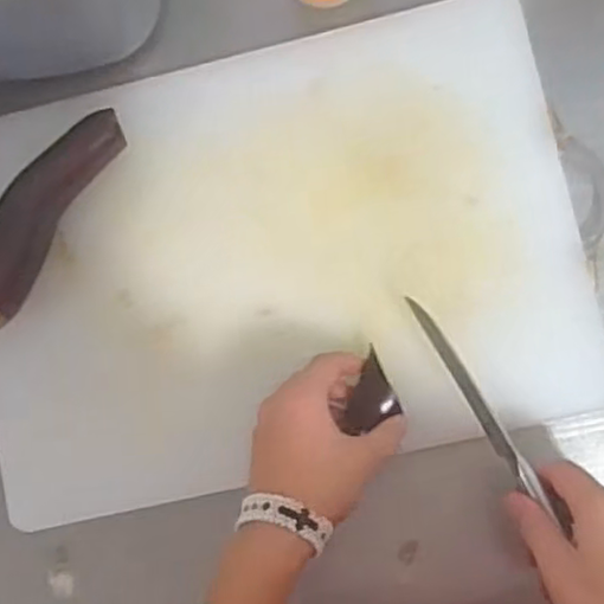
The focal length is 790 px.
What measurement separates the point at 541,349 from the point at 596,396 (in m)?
0.05

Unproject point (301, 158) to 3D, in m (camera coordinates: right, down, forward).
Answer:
(0.000, -0.101, 0.564)

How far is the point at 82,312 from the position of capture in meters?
0.58

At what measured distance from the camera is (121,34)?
0.62m

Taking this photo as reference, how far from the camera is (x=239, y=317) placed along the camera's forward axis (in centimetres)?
56.7

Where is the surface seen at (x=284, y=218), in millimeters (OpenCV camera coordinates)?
(-12, -59, 565)

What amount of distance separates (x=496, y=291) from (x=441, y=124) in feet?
0.41

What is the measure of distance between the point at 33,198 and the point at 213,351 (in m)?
0.17

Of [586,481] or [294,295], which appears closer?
[586,481]

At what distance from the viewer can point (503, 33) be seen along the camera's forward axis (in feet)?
1.88

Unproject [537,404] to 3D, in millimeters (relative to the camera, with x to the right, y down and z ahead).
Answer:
(166, 72, 553)

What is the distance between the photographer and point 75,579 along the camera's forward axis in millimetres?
573

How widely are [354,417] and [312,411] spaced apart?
0.07 metres

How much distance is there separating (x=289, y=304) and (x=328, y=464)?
0.476 feet

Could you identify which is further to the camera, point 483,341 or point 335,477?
point 483,341

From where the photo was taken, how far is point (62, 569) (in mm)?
574

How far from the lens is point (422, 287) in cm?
56.7

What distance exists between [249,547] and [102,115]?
0.33 meters

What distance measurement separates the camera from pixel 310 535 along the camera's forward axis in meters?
0.42

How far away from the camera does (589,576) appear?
0.42m
